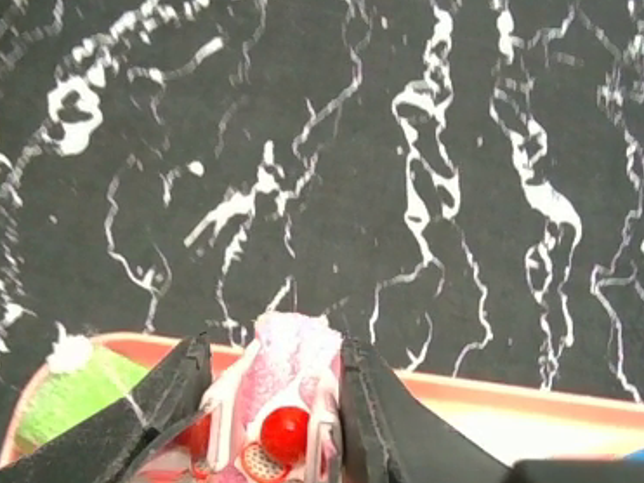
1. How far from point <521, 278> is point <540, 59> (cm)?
Estimated: 13.2 centimetres.
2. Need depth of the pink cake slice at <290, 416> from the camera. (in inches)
About 5.0 inches.
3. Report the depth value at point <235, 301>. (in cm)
29.7 centimetres.
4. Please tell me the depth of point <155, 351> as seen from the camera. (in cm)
27.1 centimetres, roughly.
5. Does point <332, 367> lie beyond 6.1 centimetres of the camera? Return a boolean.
true
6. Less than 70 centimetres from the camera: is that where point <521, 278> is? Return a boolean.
true
